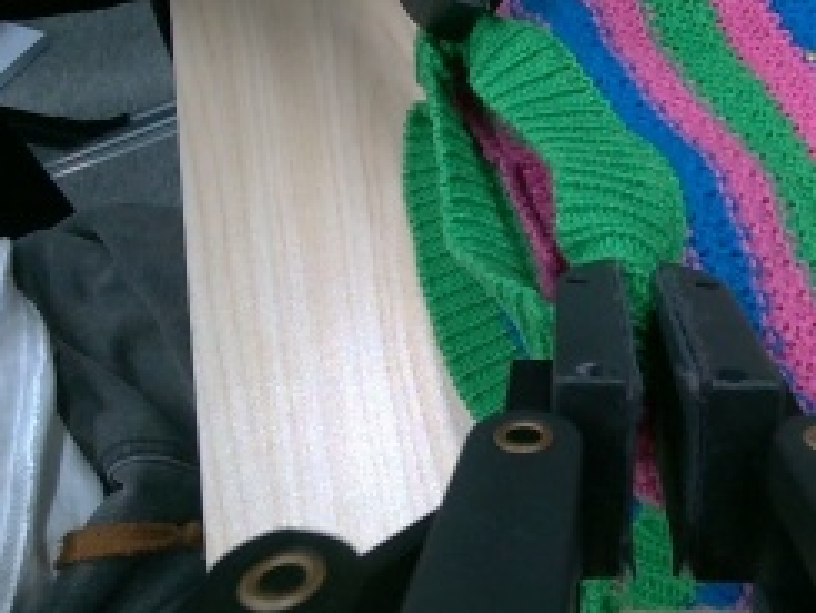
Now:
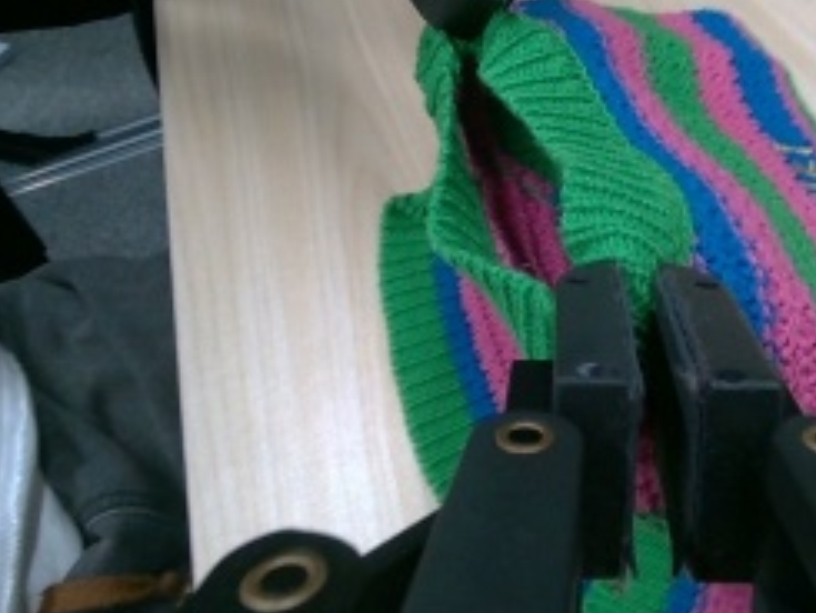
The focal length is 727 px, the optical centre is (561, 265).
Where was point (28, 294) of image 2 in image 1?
[51, 245]
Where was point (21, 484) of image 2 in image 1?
[38, 427]
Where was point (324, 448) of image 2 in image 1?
[341, 365]
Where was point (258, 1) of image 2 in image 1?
out of view
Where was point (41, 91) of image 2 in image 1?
[76, 77]
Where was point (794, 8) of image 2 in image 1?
out of view
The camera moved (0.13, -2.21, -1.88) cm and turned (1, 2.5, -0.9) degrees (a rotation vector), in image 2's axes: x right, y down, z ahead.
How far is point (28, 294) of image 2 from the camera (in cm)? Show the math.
In image 1: (51, 245)
Lens distortion: small
With the camera's turn undone = (51, 245) rotated by (-1, -2.5, 0.9) degrees = (3, 249)
Parallax in y = 249 - 294 = -45 px
Pixels from centre = 249 - 265 = -16 px
Depth = (focal length * move down - pixels from centre * move ahead) / parallax = (727 * (-2.21) - (-16) * (-1.88)) / (-45) = (-1606.67 - 30.08) / (-45) = -1636.75 / (-45) = 36.4 cm
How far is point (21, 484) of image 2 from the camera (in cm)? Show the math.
In image 1: (38, 427)
Lens distortion: small
With the camera's turn undone = (38, 427) rotated by (-1, -2.5, 0.9) degrees = (-17, 437)
Parallax in y = 437 - 484 = -47 px
Pixels from centre = 437 - 265 = 172 px
Depth = (focal length * move down - pixels from centre * move ahead) / parallax = (727 * (-2.21) - 172 * (-1.88)) / (-47) = (-1606.67 - (-323.36)) / (-47) = -1283.31 / (-47) = 27.3 cm
